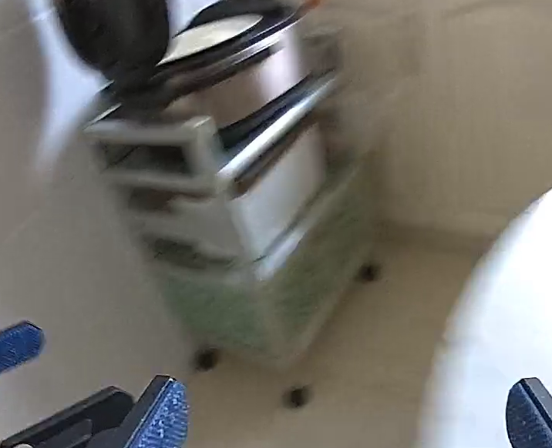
From where the camera sits, does the spot at pixel <89, 136> lie nearer than the spot at pixel <181, 351>?
Yes
In this picture, how far from the camera is the spot at pixel <498, 140>? (in millimetres) A rough figure will do. Use a full sentence.
The estimated depth of the spot at pixel <498, 140> from the camera is 967 mm.
what depth is the spot at pixel <519, 202> at
(in millimetres) A rough figure will do. Use a full sentence.
The camera depth at the spot at pixel <519, 202> is 1038 mm.
What's the depth to the spot at pixel <449, 112>? (in millimetres) A rough figure will do. Use a full sentence.
The spot at pixel <449, 112> is at a depth of 997 mm.
How far does the camera sit from the spot at pixel <464, 111>? (in millimetres) A rough figure will do. Use a full sentence.
The distance from the camera to the spot at pixel <464, 111> is 971 mm.
Estimate the camera's range to the spot at pixel <81, 299>. (in millimetres) A rough figure will do. Use a full sentence.
The camera's distance to the spot at pixel <81, 299> comes out to 903 mm.
Based on this photo, what's the distance between the spot at pixel <519, 202> and the spot at pixel <181, 351>? (in millimetres) A rough figure will do. Use a full sentence.
A string stretched from the spot at pixel <519, 202> to the spot at pixel <181, 351> would measure 912 mm.
